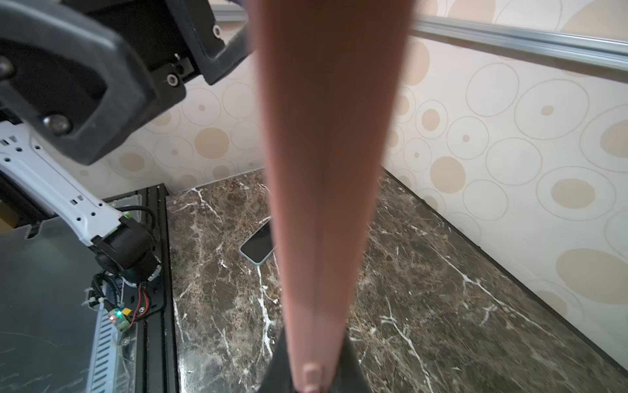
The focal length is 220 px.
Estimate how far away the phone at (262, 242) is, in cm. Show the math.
Real size: about 7.2 cm
Edge pixels: (253, 233), (272, 252)
Size in pixels = sqrt((272 - 253)^2 + (252 - 233)^2) = 27 px
Depth = focal length * real size / size in pixels = 220 * 7.2 / 27 = 58.7 cm
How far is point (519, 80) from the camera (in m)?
0.449
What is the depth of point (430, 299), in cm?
48.1
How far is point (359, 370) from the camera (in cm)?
6.2
